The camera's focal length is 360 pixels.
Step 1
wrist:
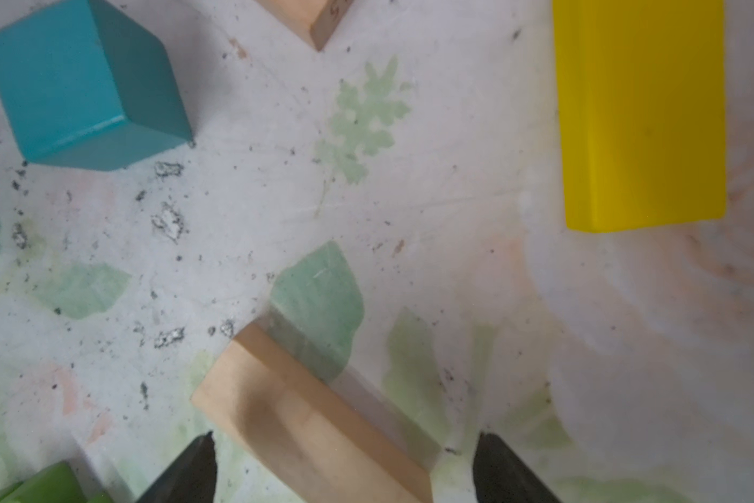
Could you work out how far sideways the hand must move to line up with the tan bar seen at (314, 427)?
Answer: Left 0.8 cm
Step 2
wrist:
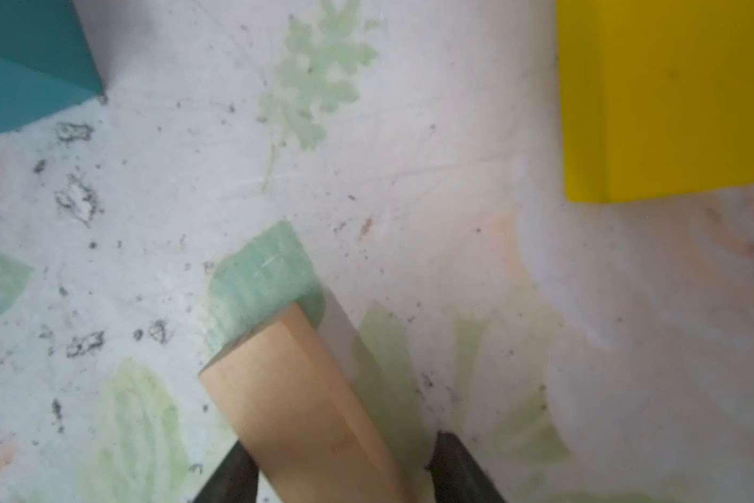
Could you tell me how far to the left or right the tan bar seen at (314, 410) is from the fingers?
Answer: Left 0.6 cm
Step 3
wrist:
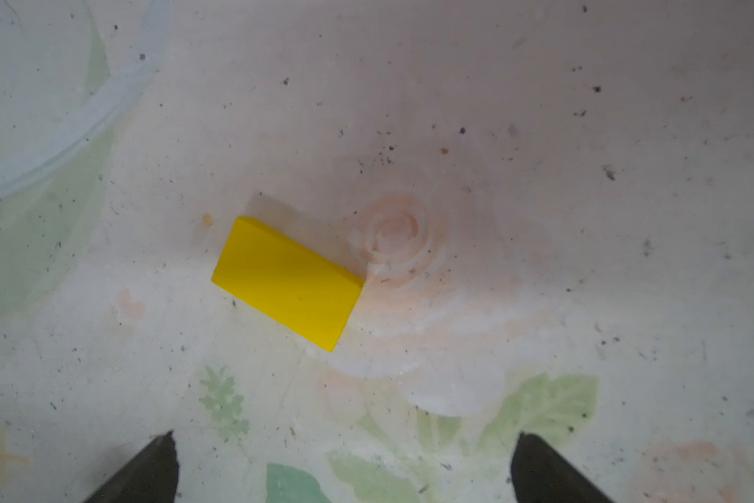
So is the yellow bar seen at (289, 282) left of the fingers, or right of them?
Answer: Left
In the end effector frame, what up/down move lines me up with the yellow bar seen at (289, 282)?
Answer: Up 0.8 cm
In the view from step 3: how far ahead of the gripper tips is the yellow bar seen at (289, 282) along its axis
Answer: About 6.7 cm
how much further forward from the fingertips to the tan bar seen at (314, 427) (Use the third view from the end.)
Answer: About 1.1 cm
